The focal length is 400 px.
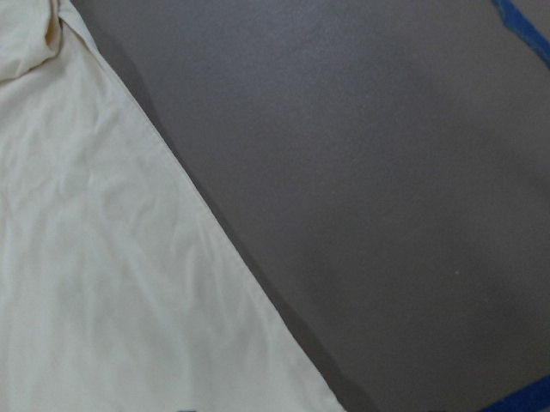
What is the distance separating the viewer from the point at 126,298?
210 mm

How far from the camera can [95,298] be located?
0.215 meters

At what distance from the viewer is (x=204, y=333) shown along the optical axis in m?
0.196

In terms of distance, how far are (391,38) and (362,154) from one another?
0.062 m

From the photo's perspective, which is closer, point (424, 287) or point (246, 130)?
point (424, 287)

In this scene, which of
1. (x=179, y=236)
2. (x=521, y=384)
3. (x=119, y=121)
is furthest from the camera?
(x=119, y=121)

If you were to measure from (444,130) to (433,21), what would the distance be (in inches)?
2.24

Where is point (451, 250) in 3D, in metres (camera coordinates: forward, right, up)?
(0.176, 0.078, -0.020)

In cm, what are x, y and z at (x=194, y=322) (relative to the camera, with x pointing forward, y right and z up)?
(19.9, -4.1, -5.9)

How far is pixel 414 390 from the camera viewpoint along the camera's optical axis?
17.0cm

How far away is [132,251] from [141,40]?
4.97 inches

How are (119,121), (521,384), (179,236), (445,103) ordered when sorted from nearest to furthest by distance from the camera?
(521,384), (445,103), (179,236), (119,121)

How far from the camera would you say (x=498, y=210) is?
0.174m

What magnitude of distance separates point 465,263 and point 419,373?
5.1 centimetres

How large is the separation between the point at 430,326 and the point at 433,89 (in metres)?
0.110

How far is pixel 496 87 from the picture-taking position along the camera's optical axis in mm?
183

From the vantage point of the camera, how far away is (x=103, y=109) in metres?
0.234

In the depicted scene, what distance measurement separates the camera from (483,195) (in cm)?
17.7

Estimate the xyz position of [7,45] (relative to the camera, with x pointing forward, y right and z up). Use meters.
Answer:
(0.260, -0.177, 0.105)

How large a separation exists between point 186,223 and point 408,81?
0.436 ft

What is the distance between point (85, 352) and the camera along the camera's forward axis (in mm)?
211

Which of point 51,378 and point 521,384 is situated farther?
point 51,378

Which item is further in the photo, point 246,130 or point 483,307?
point 246,130
